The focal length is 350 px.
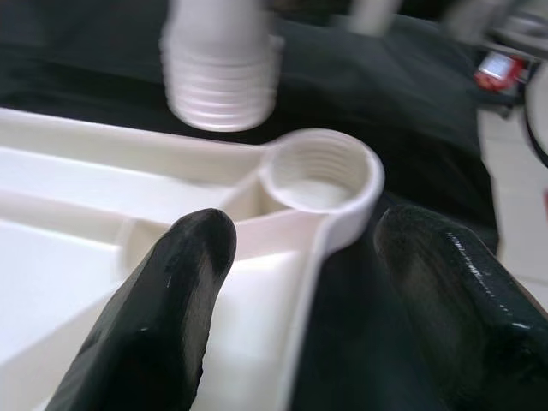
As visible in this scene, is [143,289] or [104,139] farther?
[104,139]

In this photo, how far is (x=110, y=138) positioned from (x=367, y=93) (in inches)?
7.04

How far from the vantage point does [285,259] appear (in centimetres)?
15.2

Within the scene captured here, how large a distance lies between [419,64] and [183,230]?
27.0cm

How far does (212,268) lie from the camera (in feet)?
0.271

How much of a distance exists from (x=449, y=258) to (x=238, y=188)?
124 millimetres

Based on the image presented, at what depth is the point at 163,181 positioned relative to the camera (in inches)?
7.71

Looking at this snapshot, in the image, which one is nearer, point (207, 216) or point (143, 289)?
point (143, 289)

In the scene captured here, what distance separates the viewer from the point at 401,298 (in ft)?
0.279

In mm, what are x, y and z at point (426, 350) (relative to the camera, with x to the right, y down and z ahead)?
(31, 30, 71)

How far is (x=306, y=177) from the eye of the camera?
194mm

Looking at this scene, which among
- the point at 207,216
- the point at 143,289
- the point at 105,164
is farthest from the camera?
the point at 105,164

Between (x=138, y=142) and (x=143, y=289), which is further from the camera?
(x=138, y=142)

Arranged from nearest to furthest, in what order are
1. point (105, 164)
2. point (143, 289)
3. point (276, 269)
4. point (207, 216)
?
1. point (143, 289)
2. point (207, 216)
3. point (276, 269)
4. point (105, 164)

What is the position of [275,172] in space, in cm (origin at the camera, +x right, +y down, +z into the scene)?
(-0.1, -1.7, 18.3)

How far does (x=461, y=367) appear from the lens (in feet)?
0.204

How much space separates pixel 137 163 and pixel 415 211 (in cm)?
16.6

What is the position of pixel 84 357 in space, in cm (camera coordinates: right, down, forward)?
(-3.3, 2.6, 5.8)

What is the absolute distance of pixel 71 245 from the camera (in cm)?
16.1

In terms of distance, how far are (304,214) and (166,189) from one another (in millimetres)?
85

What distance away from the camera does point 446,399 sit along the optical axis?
65mm

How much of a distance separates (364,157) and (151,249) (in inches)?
5.23

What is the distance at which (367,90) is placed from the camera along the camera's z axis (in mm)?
258
